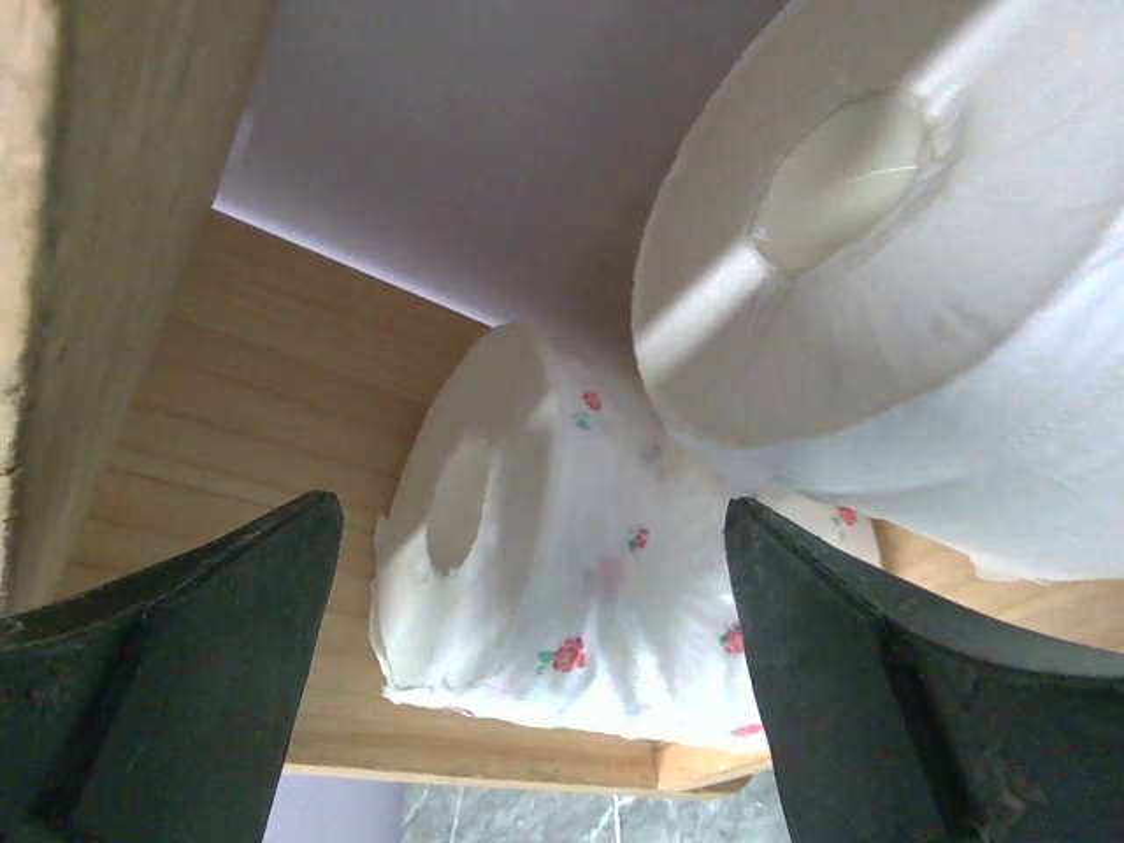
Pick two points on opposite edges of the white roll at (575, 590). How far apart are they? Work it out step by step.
True size: about 8.9 cm
Edge pixels: (560, 725), (601, 360)
Size in the image = sqrt((601 - 560)^2 + (725 - 360)^2) = 367 px
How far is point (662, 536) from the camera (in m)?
0.16
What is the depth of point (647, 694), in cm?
15.7
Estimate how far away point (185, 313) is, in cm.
24.2
